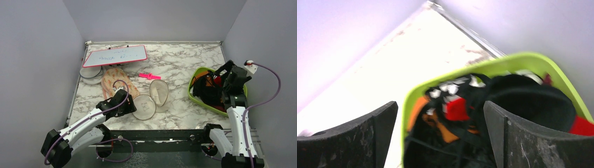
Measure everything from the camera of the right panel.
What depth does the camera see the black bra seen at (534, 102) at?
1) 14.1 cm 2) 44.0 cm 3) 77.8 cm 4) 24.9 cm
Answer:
4)
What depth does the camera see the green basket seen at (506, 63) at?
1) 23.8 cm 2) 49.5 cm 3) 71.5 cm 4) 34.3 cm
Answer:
4)
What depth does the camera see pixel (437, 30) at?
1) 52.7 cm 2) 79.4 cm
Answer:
1)
